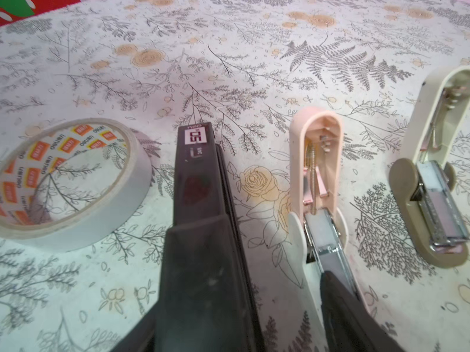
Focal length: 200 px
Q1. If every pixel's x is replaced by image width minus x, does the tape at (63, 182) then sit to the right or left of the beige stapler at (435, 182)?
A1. Right.

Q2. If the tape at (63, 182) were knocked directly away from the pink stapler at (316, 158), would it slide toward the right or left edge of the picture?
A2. Left.

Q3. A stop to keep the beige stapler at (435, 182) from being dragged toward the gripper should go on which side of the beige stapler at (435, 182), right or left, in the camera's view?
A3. Left.

